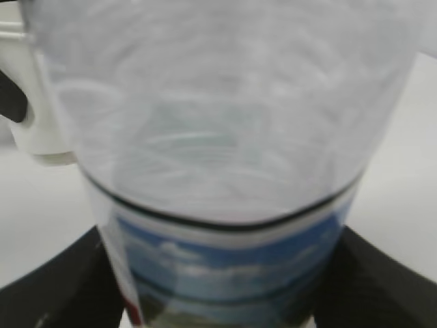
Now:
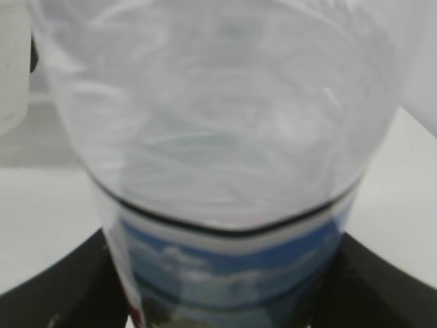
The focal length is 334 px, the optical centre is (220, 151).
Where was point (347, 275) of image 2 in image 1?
on the gripper
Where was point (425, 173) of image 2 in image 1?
out of view
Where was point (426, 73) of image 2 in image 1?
out of view
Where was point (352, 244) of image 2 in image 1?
on the gripper
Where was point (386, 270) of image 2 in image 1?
on the gripper
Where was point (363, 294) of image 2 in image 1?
on the gripper
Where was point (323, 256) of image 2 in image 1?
on the gripper
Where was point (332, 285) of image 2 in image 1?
on the gripper
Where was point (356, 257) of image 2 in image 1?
on the gripper
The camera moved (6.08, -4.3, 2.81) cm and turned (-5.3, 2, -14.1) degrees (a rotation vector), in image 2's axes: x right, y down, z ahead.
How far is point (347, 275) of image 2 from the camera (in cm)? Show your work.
Same point in image 1: it moves with the camera, so can't triangulate
Estimated depth: about 7.3 cm
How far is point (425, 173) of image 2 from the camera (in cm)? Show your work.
Same point in image 1: out of view, so can't triangulate
Estimated depth: about 31.0 cm
